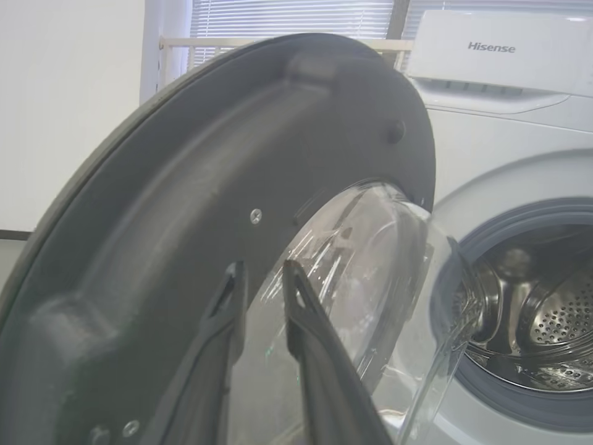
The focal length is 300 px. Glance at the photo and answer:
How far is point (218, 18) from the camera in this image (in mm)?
1300

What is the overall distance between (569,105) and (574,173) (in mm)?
79

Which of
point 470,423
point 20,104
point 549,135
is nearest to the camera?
point 549,135

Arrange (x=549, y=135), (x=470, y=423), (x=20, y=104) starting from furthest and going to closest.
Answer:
(x=20, y=104) > (x=470, y=423) > (x=549, y=135)

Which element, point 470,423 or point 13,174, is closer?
point 470,423

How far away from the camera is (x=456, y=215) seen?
433 mm

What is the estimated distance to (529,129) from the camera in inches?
14.79

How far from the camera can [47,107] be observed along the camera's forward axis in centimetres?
115.8

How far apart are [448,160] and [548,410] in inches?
14.66

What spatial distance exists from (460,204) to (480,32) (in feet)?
0.708

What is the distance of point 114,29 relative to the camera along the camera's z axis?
1154 millimetres

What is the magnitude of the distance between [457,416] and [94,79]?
1.542 m

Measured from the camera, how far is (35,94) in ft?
3.706

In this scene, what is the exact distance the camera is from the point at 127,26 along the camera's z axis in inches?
45.90

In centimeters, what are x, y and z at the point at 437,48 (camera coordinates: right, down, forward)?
(18.3, -22.6, 40.5)

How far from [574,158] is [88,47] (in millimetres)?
1515

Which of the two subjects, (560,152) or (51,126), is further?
(51,126)

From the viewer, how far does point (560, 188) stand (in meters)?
0.382

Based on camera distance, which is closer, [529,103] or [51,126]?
[529,103]

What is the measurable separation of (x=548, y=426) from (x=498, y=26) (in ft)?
1.756

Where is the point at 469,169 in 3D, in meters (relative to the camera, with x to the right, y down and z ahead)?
(0.221, -0.068, 0.410)

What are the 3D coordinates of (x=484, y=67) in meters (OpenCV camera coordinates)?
(0.232, -0.192, 0.387)

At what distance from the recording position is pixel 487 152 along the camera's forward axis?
398 millimetres
